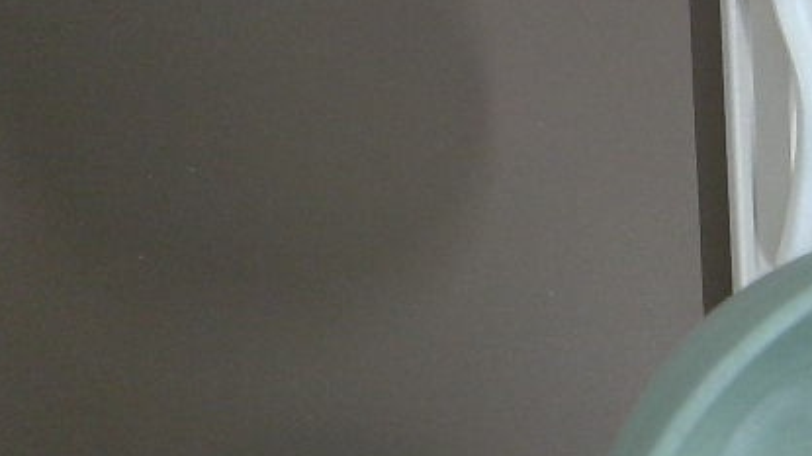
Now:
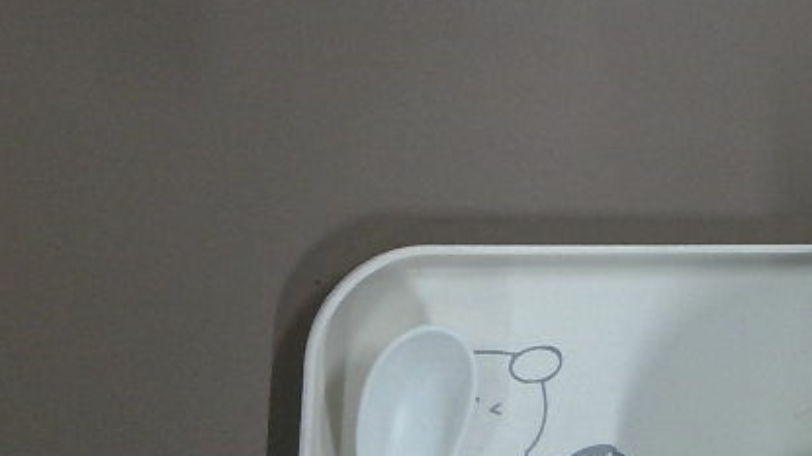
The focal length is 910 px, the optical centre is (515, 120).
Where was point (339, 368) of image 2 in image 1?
out of view
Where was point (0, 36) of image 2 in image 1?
out of view
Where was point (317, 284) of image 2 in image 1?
out of view
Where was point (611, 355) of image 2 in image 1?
out of view
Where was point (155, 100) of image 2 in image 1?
out of view
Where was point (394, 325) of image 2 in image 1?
out of view
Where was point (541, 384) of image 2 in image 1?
out of view
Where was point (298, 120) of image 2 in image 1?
out of view
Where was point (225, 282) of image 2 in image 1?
out of view
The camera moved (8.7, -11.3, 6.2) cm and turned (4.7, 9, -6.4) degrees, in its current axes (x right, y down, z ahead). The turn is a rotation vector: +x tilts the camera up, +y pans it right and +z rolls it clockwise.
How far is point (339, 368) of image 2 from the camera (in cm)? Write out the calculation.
In image 1: out of view, so can't triangulate
Estimated depth: about 27.3 cm
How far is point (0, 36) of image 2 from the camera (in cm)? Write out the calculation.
In image 1: out of view, so can't triangulate
Estimated depth: about 23.7 cm
